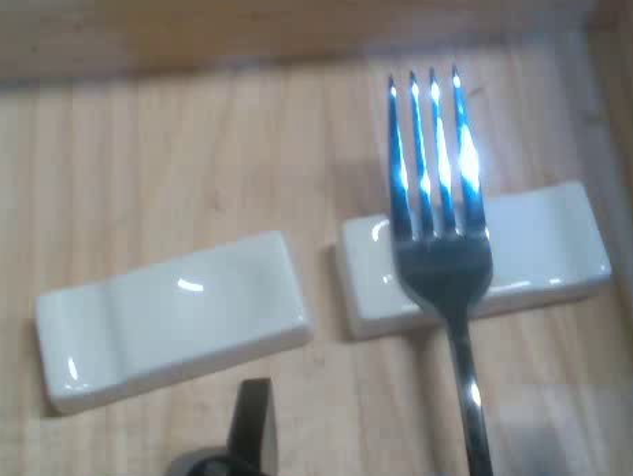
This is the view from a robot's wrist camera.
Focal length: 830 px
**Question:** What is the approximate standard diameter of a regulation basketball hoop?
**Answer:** About 46 centimetres (18 inches)

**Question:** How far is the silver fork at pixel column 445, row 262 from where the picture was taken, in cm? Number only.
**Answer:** 23.7

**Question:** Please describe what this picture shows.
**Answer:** A metal fork is positioned over one of two white, glossy rectangular pieces on a light wooden surface, with a dark object partly visible at the bottom edge.

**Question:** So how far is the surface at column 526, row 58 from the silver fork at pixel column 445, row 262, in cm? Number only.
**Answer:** 9.4

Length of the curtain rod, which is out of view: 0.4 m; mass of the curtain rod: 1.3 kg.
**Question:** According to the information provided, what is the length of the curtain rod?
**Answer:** 0.4 m

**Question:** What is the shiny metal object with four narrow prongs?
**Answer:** A fork

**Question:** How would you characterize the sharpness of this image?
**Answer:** The image is somewhat soft and slightly blurry.

